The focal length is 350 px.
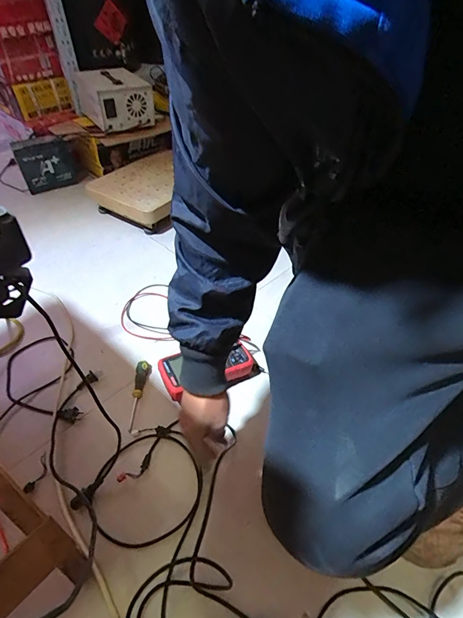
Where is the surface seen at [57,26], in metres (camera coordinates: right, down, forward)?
(-0.598, -0.969, 1.197)

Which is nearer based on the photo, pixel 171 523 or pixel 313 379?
pixel 313 379

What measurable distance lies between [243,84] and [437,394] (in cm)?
29.3

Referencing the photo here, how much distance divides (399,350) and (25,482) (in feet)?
2.054

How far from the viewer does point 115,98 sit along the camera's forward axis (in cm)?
116.5

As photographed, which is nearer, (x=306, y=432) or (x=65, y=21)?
(x=306, y=432)

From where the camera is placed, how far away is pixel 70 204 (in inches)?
49.97

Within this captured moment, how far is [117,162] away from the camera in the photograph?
1334mm

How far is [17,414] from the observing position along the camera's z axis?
2.225 ft

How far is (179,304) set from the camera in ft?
1.459

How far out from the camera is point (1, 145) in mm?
1601

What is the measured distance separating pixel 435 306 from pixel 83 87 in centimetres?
157.5

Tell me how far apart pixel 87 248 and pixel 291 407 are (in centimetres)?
92.7

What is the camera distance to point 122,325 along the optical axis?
0.863 m

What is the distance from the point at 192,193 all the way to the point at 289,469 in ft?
0.896

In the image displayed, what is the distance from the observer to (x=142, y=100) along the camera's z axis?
122.2 cm

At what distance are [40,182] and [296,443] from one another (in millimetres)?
1433

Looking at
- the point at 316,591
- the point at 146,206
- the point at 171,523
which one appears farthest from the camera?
the point at 146,206

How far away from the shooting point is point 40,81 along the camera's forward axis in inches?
50.53

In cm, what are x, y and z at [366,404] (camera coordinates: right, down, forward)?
(11.7, 8.2, 30.0)

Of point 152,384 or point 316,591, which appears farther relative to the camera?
point 152,384

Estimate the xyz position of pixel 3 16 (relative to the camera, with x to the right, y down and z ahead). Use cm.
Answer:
(-69.6, -89.2, 106.3)

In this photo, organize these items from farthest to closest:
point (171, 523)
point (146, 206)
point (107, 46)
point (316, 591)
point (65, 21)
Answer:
1. point (107, 46)
2. point (65, 21)
3. point (146, 206)
4. point (171, 523)
5. point (316, 591)
